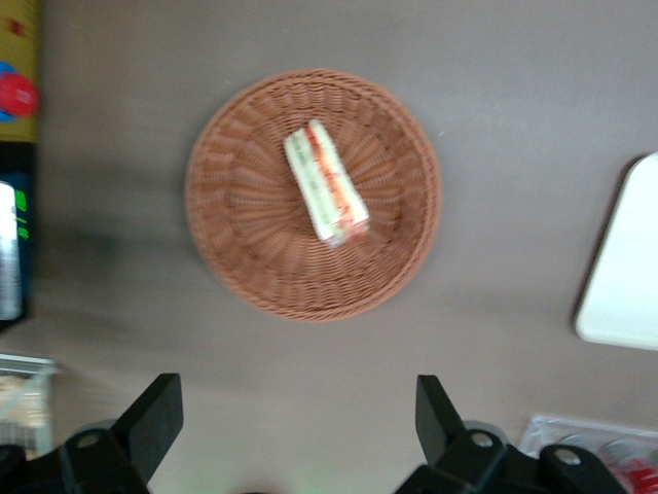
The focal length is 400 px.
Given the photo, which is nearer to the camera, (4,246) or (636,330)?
(4,246)

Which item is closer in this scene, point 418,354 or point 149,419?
point 149,419

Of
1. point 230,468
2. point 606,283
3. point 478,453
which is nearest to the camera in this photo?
point 478,453

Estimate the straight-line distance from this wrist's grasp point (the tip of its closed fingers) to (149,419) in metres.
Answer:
0.061

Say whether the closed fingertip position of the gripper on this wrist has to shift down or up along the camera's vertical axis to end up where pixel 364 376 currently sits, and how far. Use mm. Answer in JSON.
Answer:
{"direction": "down", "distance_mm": 131}

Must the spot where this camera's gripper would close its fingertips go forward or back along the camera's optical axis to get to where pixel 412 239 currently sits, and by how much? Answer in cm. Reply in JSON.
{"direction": "forward", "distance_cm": 32.4}

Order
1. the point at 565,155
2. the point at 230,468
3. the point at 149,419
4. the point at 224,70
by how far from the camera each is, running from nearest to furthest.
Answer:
1. the point at 149,419
2. the point at 224,70
3. the point at 565,155
4. the point at 230,468

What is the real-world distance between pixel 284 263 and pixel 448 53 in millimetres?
326

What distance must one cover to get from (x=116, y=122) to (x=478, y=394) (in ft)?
2.052

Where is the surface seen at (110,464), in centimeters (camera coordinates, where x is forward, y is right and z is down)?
(9.4, -5.2, 5.0)

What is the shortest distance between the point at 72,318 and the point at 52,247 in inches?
4.10

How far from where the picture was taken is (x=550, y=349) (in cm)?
58.5

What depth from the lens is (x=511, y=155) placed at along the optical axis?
50.3 centimetres

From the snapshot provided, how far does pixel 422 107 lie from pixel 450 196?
0.117 meters

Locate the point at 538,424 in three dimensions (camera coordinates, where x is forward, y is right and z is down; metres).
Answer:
(0.622, 0.324, 0.270)

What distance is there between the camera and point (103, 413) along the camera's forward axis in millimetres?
603

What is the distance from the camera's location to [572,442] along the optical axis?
0.630 metres

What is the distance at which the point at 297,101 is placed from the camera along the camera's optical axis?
45.8 centimetres

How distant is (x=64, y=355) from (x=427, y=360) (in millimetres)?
529

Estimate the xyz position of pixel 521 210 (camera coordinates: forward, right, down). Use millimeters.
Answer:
(524, 250, -55)

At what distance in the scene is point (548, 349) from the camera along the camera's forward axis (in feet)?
1.920

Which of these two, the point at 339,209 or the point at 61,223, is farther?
the point at 61,223

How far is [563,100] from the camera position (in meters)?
0.485

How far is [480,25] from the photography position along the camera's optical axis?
0.459 m

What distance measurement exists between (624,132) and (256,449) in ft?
2.243

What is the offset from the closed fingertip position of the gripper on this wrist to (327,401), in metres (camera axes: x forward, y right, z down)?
(0.441, 0.005, 0.175)

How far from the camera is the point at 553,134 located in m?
0.496
